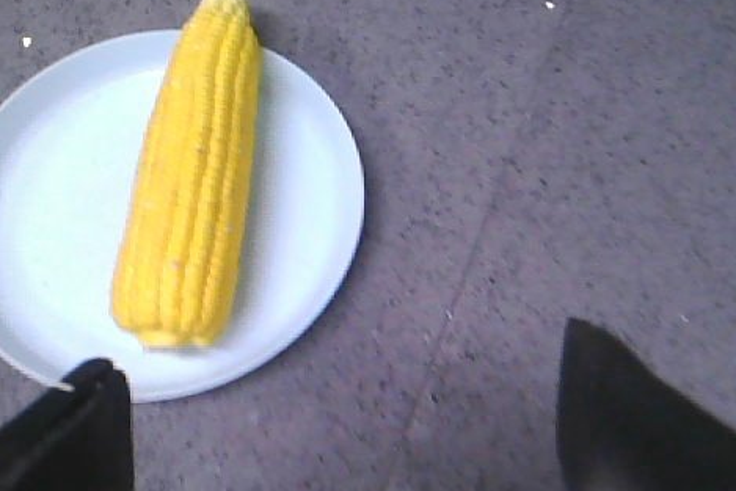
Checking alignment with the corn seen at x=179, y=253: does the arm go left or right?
left

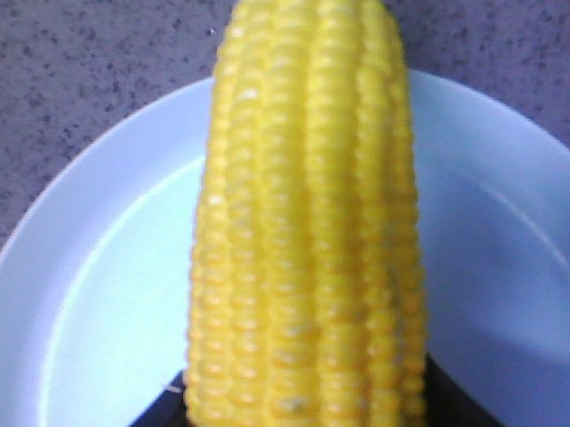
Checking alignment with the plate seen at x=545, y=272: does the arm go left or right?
right

